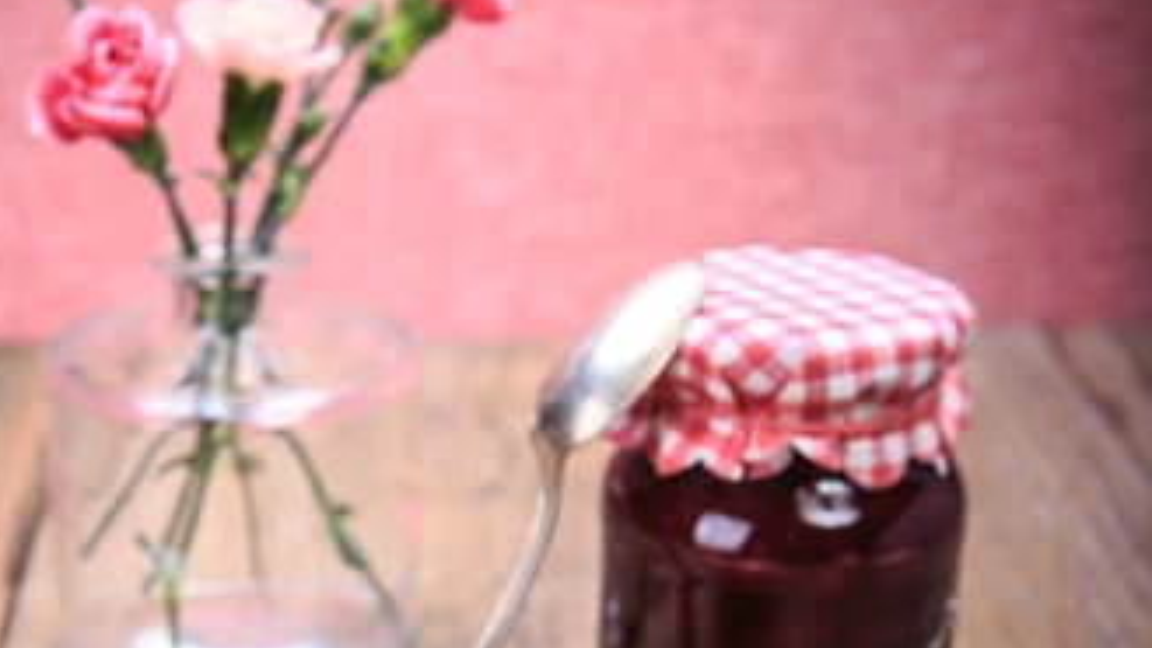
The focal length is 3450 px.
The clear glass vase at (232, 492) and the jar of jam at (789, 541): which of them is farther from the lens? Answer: the clear glass vase
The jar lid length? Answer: ~6.5 centimeters
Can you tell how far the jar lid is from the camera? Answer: ~62.1 centimeters
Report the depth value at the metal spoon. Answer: ~66.0 centimeters
